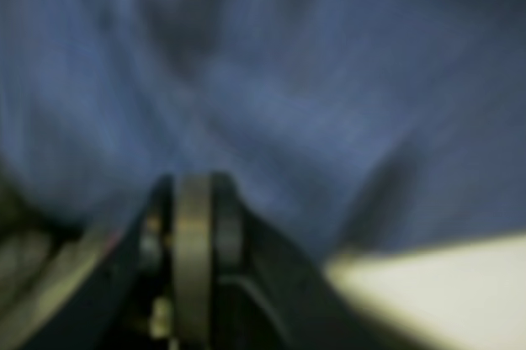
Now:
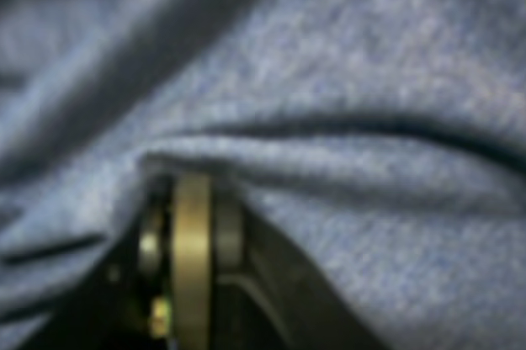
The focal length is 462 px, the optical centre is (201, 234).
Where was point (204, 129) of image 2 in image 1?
moved
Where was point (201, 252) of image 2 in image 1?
moved
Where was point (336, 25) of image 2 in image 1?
out of view
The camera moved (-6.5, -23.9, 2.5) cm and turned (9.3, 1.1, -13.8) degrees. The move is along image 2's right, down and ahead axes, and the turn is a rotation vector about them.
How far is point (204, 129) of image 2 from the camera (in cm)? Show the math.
In image 1: it moved, so can't triangulate
Estimated depth ≈ 10.6 cm
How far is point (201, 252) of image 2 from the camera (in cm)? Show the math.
In image 1: it moved, so can't triangulate
Estimated depth ≈ 9.0 cm
